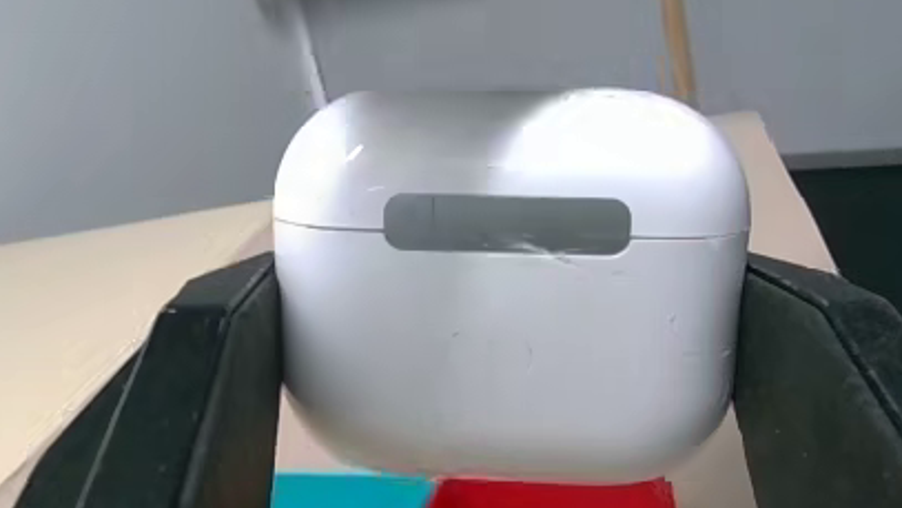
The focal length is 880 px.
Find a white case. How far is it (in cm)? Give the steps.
Position in the image: (513, 267)
Edge pixels: (282, 285), (741, 285)
Span in the image = 741 - 282 = 459 px
Physical span: about 4.8 cm
Distance = focal length * physical span / span in the image = 880 * 4.8 / 459 = 9.2 cm
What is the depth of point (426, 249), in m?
0.090
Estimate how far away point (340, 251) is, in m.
0.091
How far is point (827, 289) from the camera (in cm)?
8.2
